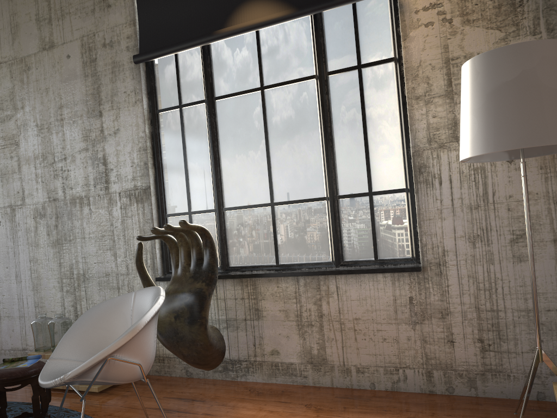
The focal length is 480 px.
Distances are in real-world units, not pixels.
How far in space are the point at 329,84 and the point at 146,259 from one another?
2.43m

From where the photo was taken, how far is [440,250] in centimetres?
361

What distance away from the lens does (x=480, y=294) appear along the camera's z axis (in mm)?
3510

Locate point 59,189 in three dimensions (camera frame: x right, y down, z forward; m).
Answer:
(-2.39, -0.39, 5.25)

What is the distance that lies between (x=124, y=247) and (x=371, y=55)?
2.98 meters

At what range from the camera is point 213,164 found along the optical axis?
4.50 m

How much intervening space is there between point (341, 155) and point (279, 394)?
2.03 metres

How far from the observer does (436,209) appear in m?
3.61

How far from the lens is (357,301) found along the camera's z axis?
12.8 feet

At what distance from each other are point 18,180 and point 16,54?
1424 mm

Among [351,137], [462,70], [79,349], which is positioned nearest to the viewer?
[462,70]

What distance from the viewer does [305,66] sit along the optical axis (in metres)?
4.12

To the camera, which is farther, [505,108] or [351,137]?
[351,137]

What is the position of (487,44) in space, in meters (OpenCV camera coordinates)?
(1.48, -1.28, 3.43)

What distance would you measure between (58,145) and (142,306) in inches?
109

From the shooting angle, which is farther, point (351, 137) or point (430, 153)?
point (351, 137)

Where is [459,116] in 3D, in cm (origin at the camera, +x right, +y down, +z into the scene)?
(132, -79, 352)

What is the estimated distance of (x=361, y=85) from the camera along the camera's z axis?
154 inches

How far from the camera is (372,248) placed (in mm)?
3937

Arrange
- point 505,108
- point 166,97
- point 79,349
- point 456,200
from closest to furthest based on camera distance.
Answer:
point 505,108
point 79,349
point 456,200
point 166,97

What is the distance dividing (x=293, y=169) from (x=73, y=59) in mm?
2769

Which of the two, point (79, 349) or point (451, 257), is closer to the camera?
point (79, 349)

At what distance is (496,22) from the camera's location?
134 inches
